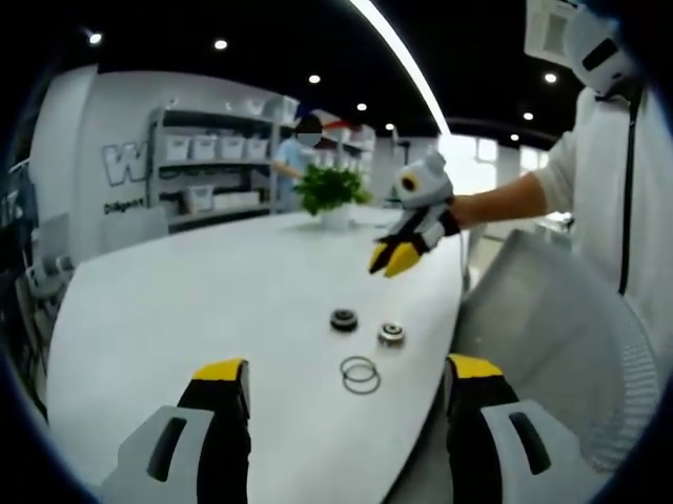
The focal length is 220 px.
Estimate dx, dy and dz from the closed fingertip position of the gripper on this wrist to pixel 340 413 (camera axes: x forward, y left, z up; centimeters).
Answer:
(7.4, 0.6, -10.0)

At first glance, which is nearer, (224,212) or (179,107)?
(179,107)

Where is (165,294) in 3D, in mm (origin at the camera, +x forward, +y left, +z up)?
(367, 382, -78)

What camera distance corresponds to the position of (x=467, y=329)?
0.34 m

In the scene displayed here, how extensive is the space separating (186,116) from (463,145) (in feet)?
18.26

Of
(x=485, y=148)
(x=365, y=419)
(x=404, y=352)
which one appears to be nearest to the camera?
(x=365, y=419)

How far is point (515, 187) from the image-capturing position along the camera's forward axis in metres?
0.28

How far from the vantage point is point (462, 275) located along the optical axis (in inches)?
21.84

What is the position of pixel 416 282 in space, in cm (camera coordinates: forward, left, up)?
(50.5, -17.6, -5.9)

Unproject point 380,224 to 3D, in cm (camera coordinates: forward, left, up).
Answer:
(121.8, -21.0, 18.9)

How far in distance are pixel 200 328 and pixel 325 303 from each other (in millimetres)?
228

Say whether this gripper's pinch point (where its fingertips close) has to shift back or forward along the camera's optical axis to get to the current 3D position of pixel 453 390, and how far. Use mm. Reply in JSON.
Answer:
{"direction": "back", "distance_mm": 41}

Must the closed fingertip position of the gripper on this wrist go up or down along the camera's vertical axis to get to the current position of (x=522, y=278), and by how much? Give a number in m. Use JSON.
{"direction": "up", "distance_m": 0.027}

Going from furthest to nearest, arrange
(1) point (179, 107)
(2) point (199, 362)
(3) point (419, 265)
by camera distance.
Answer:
(1) point (179, 107) → (3) point (419, 265) → (2) point (199, 362)

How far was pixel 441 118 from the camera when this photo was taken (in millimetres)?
3598

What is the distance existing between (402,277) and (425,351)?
0.27 metres

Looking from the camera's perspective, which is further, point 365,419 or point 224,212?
point 224,212

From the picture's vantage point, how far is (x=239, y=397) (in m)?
0.07

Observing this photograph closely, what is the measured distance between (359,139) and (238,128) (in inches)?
108.04

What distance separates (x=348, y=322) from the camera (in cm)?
32.2

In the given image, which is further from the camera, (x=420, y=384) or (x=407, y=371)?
(x=407, y=371)

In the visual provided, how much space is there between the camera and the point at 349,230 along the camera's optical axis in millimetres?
1049

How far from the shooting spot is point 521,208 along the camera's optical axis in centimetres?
27.7

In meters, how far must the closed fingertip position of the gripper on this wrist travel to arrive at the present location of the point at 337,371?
0.16

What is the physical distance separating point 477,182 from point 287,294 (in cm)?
551.1

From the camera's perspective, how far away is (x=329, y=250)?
2.392ft

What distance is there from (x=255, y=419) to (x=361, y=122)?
5673mm
